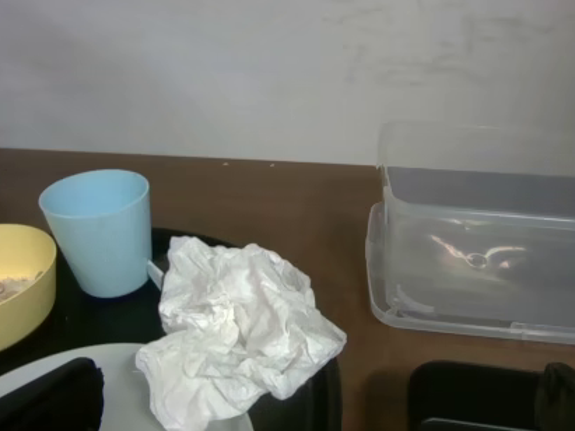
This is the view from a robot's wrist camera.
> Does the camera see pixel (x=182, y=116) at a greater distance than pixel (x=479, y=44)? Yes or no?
Yes
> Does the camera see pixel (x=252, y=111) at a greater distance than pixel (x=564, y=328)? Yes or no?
Yes
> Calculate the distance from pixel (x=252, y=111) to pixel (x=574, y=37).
40.0 cm
